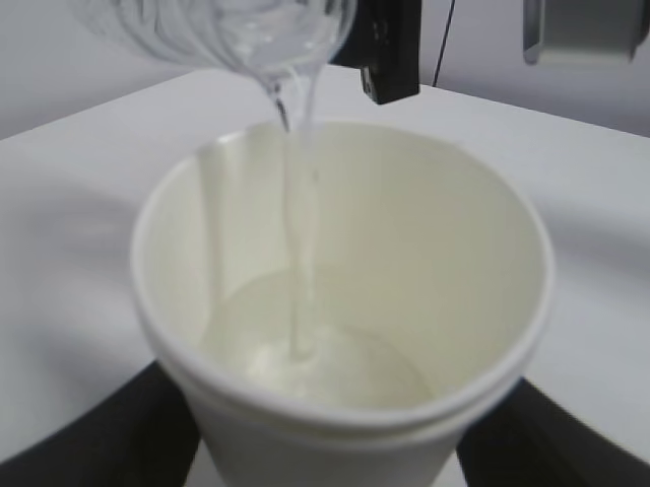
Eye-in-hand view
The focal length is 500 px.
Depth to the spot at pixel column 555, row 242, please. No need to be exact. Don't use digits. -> thirty-four centimetres
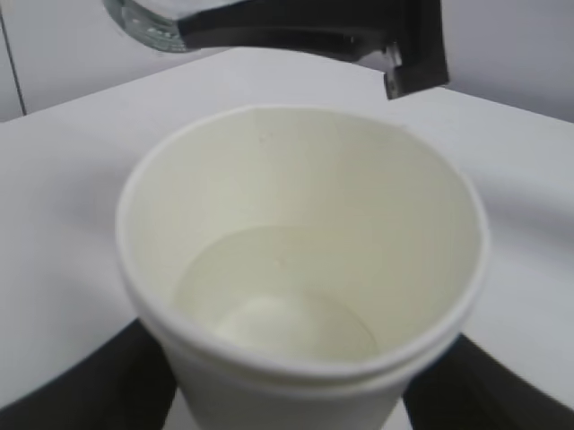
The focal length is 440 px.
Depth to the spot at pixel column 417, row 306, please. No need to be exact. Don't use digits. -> eleven centimetres
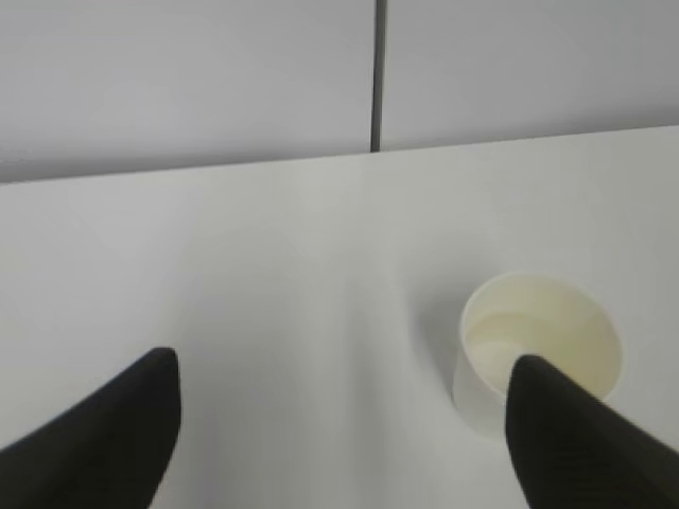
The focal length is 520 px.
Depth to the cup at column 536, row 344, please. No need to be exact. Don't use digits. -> thirty centimetres
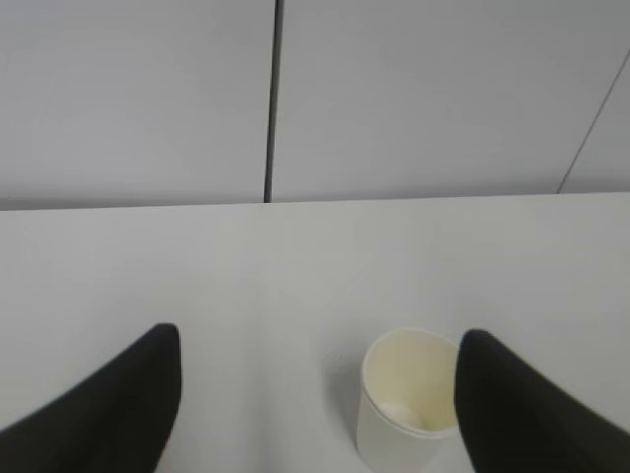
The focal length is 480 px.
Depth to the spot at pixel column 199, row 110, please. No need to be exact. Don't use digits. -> forty-eight centimetres
